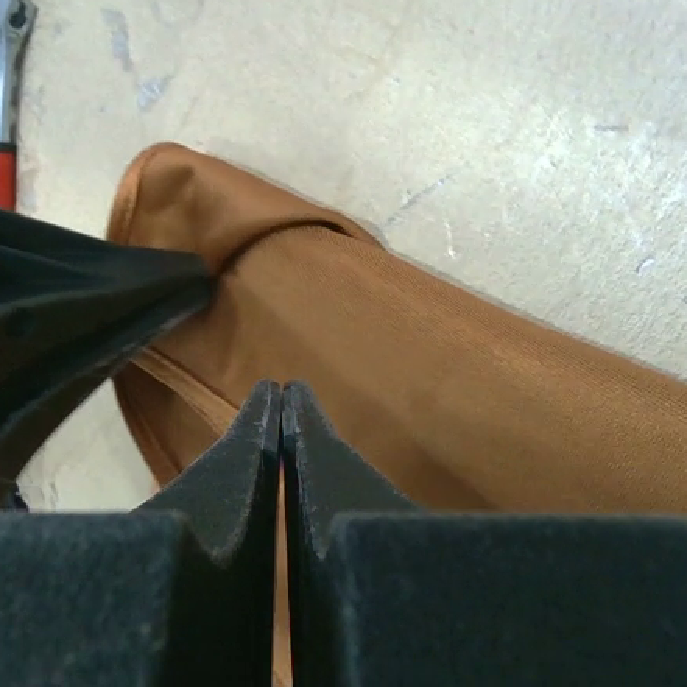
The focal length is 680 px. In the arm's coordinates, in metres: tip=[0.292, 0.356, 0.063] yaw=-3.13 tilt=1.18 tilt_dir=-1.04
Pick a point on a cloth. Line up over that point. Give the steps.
Cloth: at (502, 418)
Spot straight below the gripper: (389, 387)
Error right in the picture ≈ 0.032 m
Error up in the picture ≈ -0.005 m
Picture right, in the arm's axes = (cos(yaw), sin(yaw)) = (cos(-3.13), sin(-3.13)) = (-1.000, -0.012)
Picture up, in the arm's axes = (-sin(yaw), cos(yaw)) = (0.012, -1.000)
Move = error right · picture right + error up · picture up = 0.032 · (-1.000, -0.012) + (-0.005) · (0.012, -1.000) = (-0.032, 0.005) m
New position = tip + move = (0.292, 0.356) + (-0.032, 0.005) = (0.260, 0.361) m
Length of the move = √((-0.032)² + 0.005²) = 0.032 m
Lined up to begin with (within 0.02 m)? 0.032 ≥ 0.02, so no
